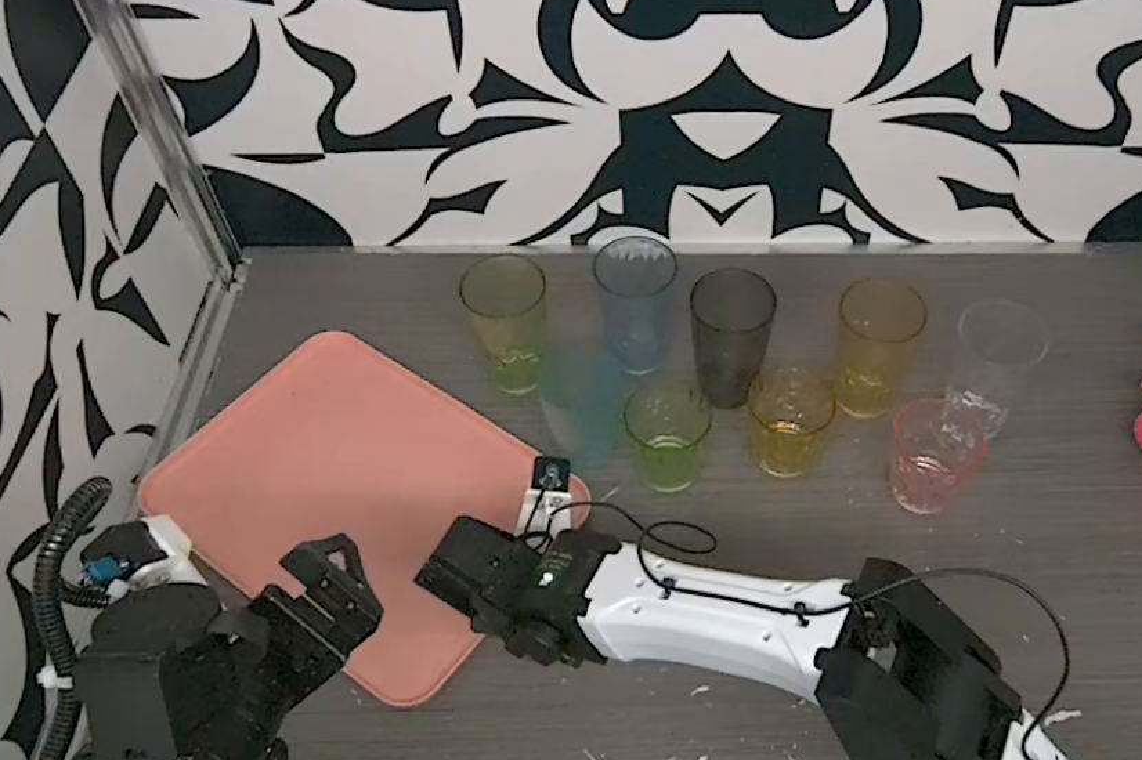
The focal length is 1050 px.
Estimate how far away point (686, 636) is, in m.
0.64
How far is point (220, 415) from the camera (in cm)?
106.9
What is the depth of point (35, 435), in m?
0.93
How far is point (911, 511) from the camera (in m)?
1.02
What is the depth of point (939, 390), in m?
1.07
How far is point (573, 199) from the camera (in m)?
1.23
